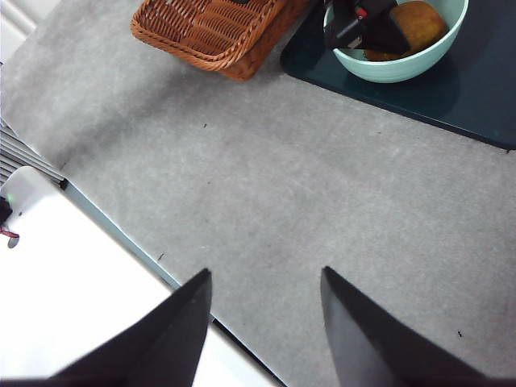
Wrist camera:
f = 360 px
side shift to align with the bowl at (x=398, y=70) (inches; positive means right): 4.4
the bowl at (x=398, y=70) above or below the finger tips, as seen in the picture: above
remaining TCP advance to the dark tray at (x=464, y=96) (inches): 8.8
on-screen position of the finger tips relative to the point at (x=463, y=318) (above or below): above
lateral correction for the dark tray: right
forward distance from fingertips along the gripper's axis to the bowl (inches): 8.5
